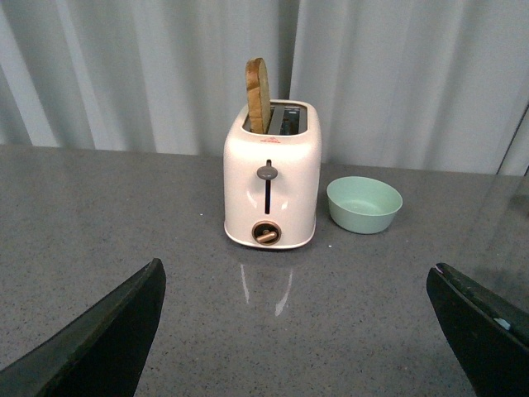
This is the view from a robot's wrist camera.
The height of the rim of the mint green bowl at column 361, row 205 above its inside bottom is 4 centimetres.
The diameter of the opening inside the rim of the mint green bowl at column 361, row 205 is 12 centimetres.
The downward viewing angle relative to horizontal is 30 degrees.
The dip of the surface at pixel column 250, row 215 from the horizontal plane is 89 degrees.
